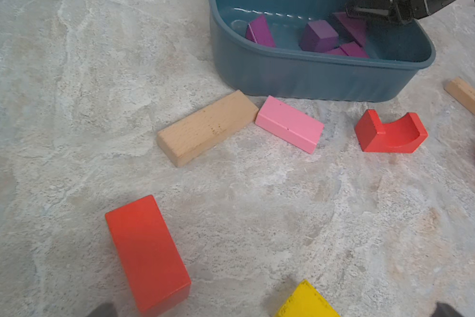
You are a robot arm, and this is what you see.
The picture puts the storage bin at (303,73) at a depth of 32.0 cm.
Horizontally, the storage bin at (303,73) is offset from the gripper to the right.
